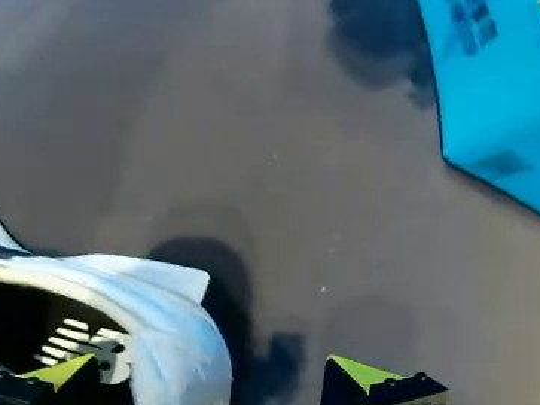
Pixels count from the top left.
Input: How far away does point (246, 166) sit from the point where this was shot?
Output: 19.5 centimetres.
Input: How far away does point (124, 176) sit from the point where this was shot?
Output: 17.7 centimetres.
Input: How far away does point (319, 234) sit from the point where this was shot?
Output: 19.7 centimetres.
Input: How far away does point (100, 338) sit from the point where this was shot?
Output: 12.4 centimetres.
